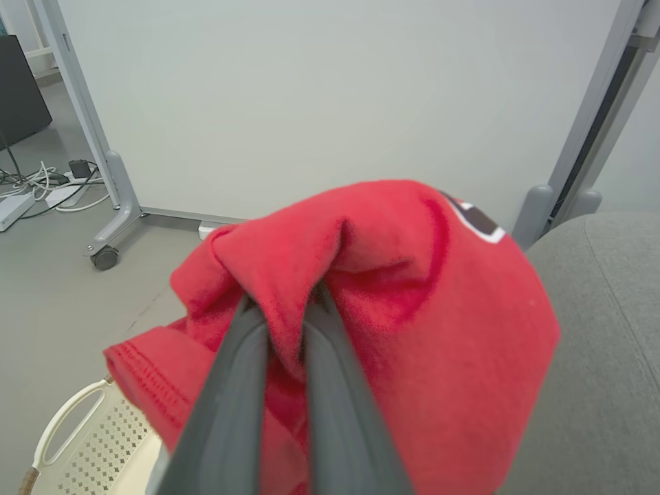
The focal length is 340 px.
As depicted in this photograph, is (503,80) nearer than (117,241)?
Yes

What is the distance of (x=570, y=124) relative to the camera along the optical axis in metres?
0.584

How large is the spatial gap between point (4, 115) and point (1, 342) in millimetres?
1426

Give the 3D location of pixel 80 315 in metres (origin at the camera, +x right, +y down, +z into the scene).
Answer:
(-0.554, 0.152, 0.677)

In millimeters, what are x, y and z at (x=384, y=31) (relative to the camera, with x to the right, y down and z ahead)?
(87, -348, 544)

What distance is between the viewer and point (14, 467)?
17.58 inches

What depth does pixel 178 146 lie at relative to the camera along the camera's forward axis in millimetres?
741

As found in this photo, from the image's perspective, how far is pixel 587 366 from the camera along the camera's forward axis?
0.942 feet

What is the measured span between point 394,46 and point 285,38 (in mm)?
187

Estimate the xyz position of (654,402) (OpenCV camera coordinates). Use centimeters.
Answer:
(21.5, 10.3, 23.5)

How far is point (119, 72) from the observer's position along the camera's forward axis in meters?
0.656

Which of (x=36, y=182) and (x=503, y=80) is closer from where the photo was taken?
(x=503, y=80)

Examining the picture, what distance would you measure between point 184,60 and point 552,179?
0.729 meters

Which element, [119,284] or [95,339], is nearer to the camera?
[95,339]

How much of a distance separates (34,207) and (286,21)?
3.520ft

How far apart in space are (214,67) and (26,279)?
2.353 feet

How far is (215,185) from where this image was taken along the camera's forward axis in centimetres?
79.2

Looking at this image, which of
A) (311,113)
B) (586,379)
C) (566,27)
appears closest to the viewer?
(586,379)

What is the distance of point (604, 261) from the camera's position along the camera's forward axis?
34.3cm

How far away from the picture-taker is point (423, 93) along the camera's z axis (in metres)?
0.592

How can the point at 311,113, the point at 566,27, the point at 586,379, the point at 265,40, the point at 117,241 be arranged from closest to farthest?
the point at 586,379 → the point at 566,27 → the point at 265,40 → the point at 311,113 → the point at 117,241

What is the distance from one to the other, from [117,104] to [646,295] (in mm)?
927

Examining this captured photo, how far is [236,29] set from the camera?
573mm
